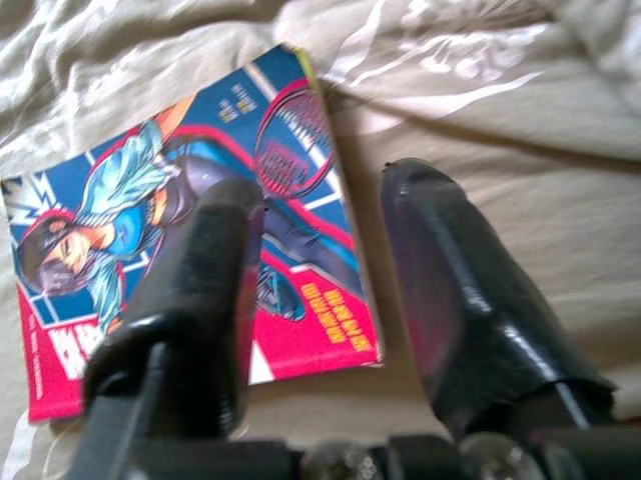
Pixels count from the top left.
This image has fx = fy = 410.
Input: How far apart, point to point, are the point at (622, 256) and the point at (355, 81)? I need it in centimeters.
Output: Approx. 12.6 cm
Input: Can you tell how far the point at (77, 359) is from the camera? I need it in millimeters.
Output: Approx. 221 mm
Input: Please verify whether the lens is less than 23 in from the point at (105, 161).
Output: Yes
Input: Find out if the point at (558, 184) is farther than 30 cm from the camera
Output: No
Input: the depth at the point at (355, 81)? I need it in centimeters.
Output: Approx. 18.2 cm
